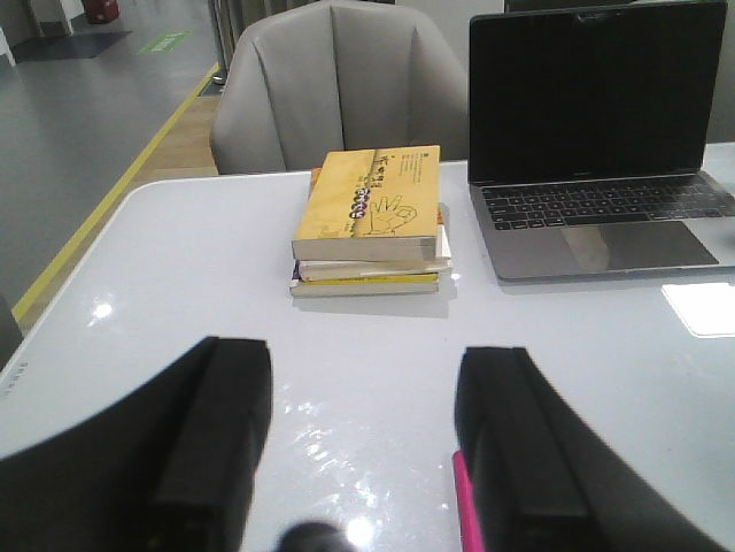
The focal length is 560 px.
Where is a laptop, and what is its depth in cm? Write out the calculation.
Location: (590, 98)
Endpoints: (469, 147), (706, 135)
Size in the image = √((706 − 469)² + (147 − 135)²) = 237 px
True size ≈ 29.8 cm
Distance from the camera = focal length × true size ÷ size in the image = 560 × 29.8 ÷ 237 = 70.4 cm
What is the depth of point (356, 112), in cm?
107.9
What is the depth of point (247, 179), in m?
0.82
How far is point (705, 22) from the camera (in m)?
0.67
